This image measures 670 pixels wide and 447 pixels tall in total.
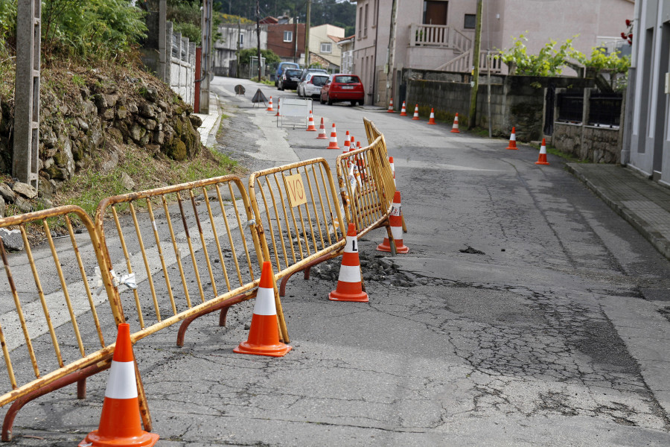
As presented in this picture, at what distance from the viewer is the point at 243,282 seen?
7070mm

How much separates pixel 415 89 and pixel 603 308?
33076 mm

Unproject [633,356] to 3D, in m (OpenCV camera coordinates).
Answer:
(2.11, 0.94, 5.54)

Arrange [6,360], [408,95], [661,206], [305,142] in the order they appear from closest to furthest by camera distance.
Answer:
[6,360] < [661,206] < [305,142] < [408,95]

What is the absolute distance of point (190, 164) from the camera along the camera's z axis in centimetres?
1402

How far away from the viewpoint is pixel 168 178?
41.2 feet

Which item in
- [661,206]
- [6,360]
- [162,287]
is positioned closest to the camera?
[6,360]

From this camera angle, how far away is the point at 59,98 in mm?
10766

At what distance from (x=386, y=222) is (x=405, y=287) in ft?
4.73

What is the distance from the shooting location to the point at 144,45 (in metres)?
19.1

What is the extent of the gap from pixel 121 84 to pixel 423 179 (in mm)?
5877

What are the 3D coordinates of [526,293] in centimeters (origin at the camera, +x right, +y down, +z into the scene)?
(175, 64, 719)

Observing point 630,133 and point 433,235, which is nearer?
point 433,235

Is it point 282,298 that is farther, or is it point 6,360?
point 282,298

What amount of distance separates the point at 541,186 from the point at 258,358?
36.7 feet

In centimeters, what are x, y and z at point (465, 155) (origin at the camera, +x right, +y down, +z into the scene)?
(340, -177, 2045)

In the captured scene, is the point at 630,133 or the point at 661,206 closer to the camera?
the point at 661,206

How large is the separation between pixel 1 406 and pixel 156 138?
1033 centimetres

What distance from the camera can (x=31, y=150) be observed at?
9.34m

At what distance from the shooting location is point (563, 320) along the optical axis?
6.36 meters

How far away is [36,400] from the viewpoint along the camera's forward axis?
4.32 metres

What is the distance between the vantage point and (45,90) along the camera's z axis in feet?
34.3

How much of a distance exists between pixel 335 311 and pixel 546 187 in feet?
32.3
